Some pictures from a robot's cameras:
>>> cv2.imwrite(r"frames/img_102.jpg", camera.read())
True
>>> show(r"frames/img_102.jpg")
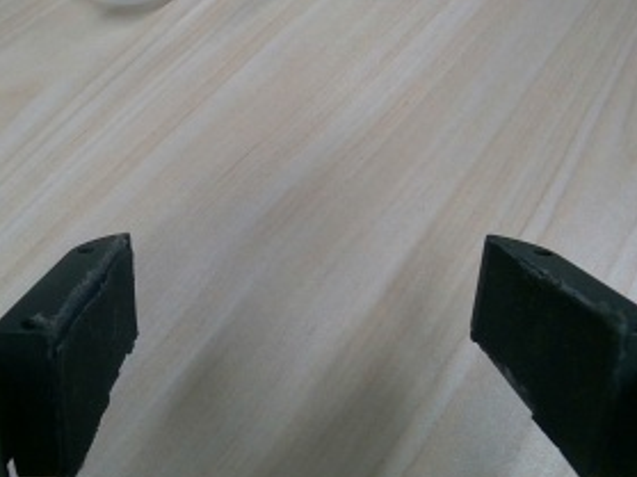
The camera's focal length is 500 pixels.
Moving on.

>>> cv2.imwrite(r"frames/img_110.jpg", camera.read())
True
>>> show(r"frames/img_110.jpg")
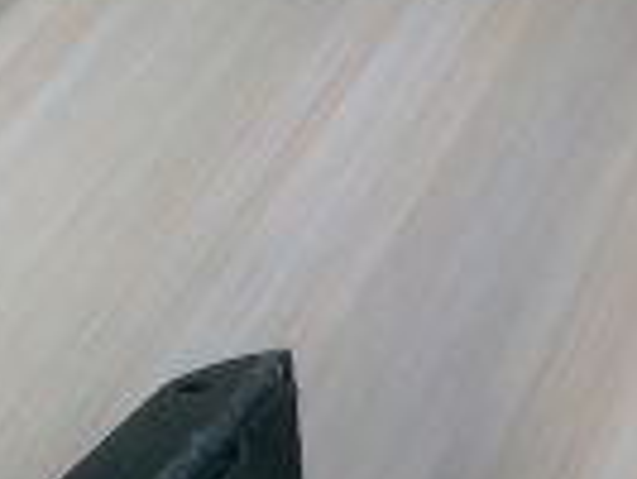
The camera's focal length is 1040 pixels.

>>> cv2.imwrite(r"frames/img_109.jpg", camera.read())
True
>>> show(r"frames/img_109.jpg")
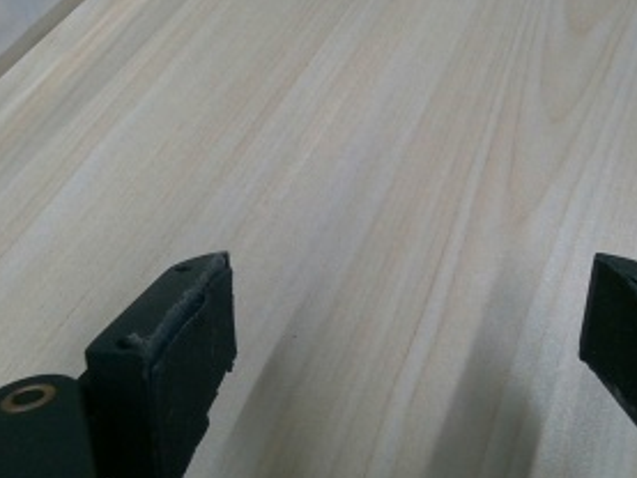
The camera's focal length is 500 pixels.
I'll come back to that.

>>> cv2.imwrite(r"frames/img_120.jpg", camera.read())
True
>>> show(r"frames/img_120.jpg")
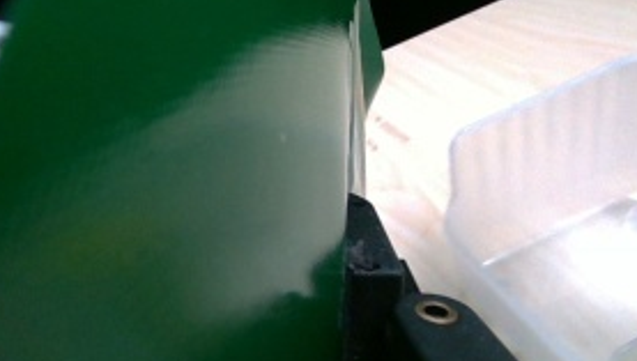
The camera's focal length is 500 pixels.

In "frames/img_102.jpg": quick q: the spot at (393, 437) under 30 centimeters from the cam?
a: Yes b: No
a

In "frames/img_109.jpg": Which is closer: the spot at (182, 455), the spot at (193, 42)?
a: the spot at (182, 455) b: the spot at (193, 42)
a

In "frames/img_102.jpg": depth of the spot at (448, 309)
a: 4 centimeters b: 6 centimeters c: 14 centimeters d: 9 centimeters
c

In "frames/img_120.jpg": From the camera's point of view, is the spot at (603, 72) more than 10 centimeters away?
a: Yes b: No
a

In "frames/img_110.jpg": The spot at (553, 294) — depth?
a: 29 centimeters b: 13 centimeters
b

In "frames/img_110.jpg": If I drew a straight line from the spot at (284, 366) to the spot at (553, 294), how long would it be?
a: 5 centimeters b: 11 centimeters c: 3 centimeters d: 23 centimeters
a

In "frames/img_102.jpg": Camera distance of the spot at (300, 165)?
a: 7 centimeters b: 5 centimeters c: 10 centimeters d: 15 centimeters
d

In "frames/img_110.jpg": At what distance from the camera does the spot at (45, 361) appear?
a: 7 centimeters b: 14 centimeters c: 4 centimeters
b

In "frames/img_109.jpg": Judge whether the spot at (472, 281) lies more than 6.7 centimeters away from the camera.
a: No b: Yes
b

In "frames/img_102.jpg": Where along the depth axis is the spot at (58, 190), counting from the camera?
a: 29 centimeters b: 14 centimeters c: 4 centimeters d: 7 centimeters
b

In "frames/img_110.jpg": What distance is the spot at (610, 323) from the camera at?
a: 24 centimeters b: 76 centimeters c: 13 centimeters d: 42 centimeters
c

